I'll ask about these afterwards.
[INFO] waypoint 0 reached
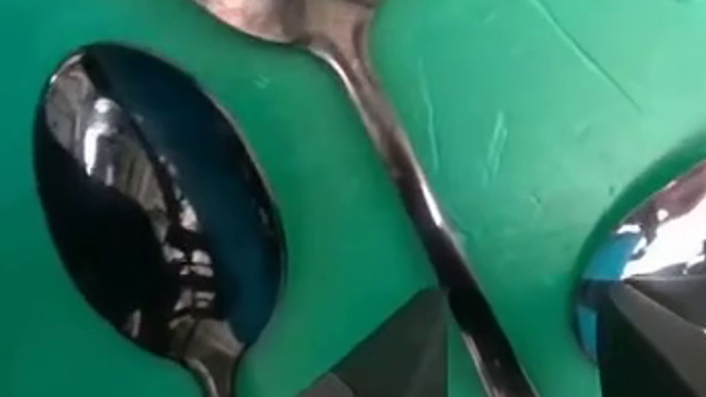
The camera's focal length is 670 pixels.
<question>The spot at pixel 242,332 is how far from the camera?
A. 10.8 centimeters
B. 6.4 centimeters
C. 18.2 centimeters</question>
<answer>A</answer>
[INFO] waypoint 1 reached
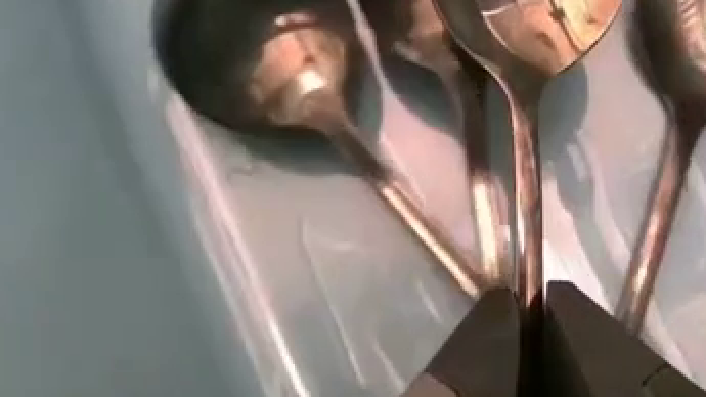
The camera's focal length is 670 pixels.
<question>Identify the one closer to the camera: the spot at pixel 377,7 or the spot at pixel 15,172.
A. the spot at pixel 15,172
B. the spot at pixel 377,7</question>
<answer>A</answer>
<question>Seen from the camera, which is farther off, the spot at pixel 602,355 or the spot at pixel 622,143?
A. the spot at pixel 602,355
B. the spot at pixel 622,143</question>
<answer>B</answer>
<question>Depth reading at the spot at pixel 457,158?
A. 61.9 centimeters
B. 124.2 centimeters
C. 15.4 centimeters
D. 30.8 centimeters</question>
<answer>C</answer>
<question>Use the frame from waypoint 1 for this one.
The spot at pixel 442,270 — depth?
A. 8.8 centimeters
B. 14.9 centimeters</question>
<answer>B</answer>
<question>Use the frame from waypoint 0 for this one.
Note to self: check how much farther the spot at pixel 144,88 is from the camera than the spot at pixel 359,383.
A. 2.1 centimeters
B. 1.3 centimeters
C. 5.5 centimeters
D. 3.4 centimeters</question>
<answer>D</answer>
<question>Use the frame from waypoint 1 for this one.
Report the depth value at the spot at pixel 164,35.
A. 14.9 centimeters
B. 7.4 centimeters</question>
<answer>A</answer>
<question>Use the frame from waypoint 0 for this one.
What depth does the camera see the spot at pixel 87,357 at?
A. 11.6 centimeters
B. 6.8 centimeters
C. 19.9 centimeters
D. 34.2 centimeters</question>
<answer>A</answer>
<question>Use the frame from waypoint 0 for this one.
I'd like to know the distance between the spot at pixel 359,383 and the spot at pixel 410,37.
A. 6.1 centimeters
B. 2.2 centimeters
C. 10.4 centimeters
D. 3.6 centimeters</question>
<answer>A</answer>
